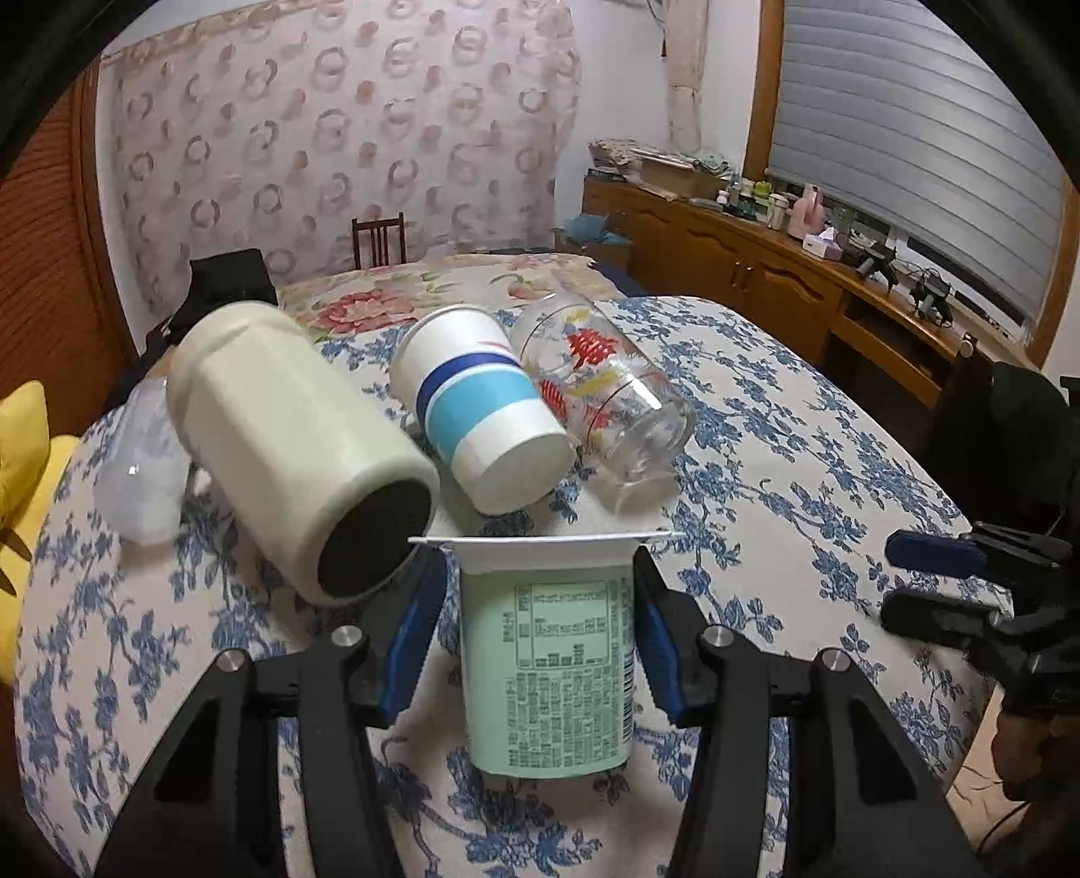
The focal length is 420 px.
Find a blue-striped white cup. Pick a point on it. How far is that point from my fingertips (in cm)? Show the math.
Where the fingertips would meet: pixel (536, 557), depth ≈ 13.1 cm
Blue-striped white cup: pixel (459, 376), depth ≈ 17.2 cm
Forward = object depth - fingertip depth = 17.2 - 13.1 = 4.1 cm
Right of the fingertips ≈ -3.3 cm
Down from the fingertips ≈ -6.6 cm
Total distance = √(forward² + right² + down²) = √(4.1² + (-3.3)² + (-6.6)²) = 8.4 cm
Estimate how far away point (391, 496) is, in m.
0.129
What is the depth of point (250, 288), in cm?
82.1
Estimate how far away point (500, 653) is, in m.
0.089
